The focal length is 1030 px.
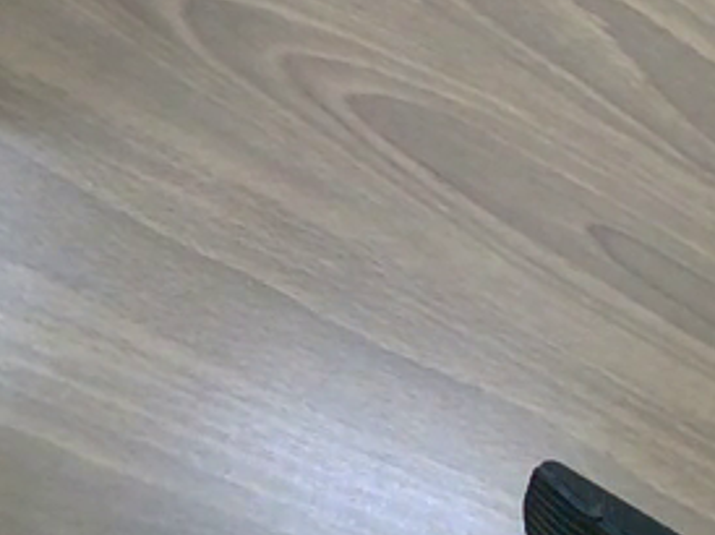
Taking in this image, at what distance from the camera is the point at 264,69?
311 millimetres

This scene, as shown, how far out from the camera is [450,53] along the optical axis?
33.9 cm

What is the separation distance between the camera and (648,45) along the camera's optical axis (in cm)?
37.3

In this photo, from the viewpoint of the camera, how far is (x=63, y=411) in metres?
0.274

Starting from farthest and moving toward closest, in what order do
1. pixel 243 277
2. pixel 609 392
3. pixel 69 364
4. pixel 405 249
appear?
pixel 609 392, pixel 405 249, pixel 243 277, pixel 69 364

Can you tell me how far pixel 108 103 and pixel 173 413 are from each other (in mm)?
90

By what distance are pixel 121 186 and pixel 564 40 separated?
0.162 metres

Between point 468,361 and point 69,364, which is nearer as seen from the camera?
point 69,364

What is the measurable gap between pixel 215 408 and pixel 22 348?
57mm

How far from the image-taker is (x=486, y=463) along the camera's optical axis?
0.327m

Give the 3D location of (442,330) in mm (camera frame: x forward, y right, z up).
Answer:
(326, 26, -20)

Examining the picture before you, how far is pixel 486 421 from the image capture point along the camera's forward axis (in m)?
0.329

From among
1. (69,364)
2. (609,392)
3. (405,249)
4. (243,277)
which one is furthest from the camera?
(609,392)

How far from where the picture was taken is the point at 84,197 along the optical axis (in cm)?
28.4

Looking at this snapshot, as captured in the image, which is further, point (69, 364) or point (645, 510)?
point (645, 510)

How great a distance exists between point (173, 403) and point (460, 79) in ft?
0.460

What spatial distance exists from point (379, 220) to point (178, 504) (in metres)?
0.107

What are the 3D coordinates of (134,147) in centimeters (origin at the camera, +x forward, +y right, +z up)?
(29.1, -6.4, 3.4)

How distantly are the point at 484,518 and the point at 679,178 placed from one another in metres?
0.141

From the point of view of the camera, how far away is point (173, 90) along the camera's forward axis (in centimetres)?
29.8

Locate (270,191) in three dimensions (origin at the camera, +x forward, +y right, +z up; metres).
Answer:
(0.307, -0.026, 0.022)

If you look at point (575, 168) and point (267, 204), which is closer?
point (267, 204)

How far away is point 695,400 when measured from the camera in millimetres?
365
